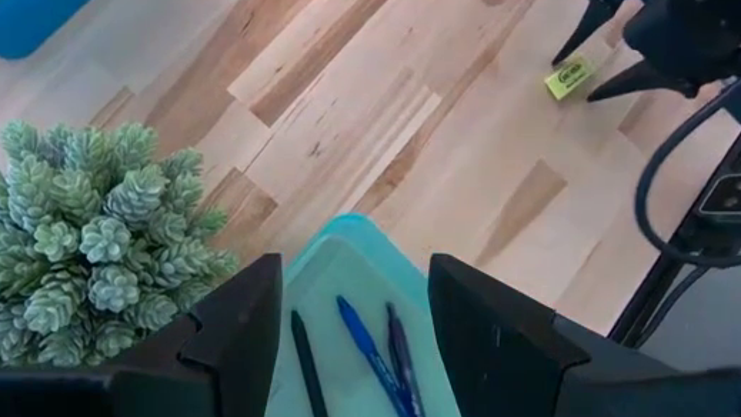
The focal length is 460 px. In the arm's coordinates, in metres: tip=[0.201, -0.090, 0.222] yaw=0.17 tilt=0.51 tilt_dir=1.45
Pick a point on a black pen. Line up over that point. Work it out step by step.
Black pen: at (300, 337)
Spot straight below the gripper: (286, 265)
Gap right in the image ~ 0.010 m
Gap up in the image ~ -0.052 m
Image right, in the arm's axes = (cos(yaw), sin(yaw)) = (cos(0.17), sin(0.17)) = (0.986, 0.169)
Image up, in the arm's axes = (-sin(yaw), cos(yaw)) = (-0.169, 0.986)
Move = gap right * image right + gap up * image up = 0.010 * (0.986, 0.169) + (-0.052) * (-0.169, 0.986) = (0.019, -0.050) m
Target = tip + move = (0.201, -0.090) + (0.019, -0.050) = (0.220, -0.140) m
Length of the move = sqrt(0.019**2 + (-0.050)**2) = 0.053 m
Lined up before moving (within 0.02 m)? 0.053 >= 0.02, so no
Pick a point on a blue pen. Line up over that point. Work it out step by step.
Blue pen: at (361, 336)
Spot straight below the gripper: (286, 265)
Gap right in the image ~ 0.056 m
Gap up in the image ~ -0.052 m
Image right, in the arm's axes = (cos(yaw), sin(yaw)) = (cos(0.17), sin(0.17)) = (0.986, 0.169)
Image up, in the arm's axes = (-sin(yaw), cos(yaw)) = (-0.169, 0.986)
Move = gap right * image right + gap up * image up = 0.056 * (0.986, 0.169) + (-0.052) * (-0.169, 0.986) = (0.064, -0.042) m
Target = tip + move = (0.201, -0.090) + (0.064, -0.042) = (0.265, -0.132) m
Length of the move = sqrt(0.064**2 + (-0.042)**2) = 0.077 m
Lined up before moving (within 0.02 m)? 0.077 >= 0.02, so no
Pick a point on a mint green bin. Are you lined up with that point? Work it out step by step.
Mint green bin: at (351, 264)
Spot straight below the gripper: (286, 265)
Gap right in the image ~ 0.050 m
Gap up in the image ~ 0.001 m
Image right, in the arm's axes = (cos(yaw), sin(yaw)) = (cos(0.17), sin(0.17)) = (0.986, 0.169)
Image up, in the arm's axes = (-sin(yaw), cos(yaw)) = (-0.169, 0.986)
Move = gap right * image right + gap up * image up = 0.050 * (0.986, 0.169) + 0.001 * (-0.169, 0.986) = (0.049, 0.009) m
Target = tip + move = (0.201, -0.090) + (0.049, 0.009) = (0.250, -0.081) m
Length of the move = sqrt(0.049**2 + 0.009**2) = 0.050 m
Lined up (within 0.02 m)? 0.050 >= 0.02, so no
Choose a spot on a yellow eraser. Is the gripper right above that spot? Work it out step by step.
Yellow eraser: at (573, 70)
Spot straight below the gripper: (286, 265)
Gap right in the image ~ 0.244 m
Gap up in the image ~ 0.165 m
Image right, in the arm's axes = (cos(yaw), sin(yaw)) = (cos(0.17), sin(0.17)) = (0.986, 0.169)
Image up, in the arm's axes = (-sin(yaw), cos(yaw)) = (-0.169, 0.986)
Move = gap right * image right + gap up * image up = 0.244 * (0.986, 0.169) + 0.165 * (-0.169, 0.986) = (0.213, 0.204) m
Target = tip + move = (0.201, -0.090) + (0.213, 0.204) = (0.414, 0.114) m
Length of the move = sqrt(0.213**2 + 0.204**2) = 0.295 m
Lined up (within 0.02 m)? 0.295 >= 0.02, so no
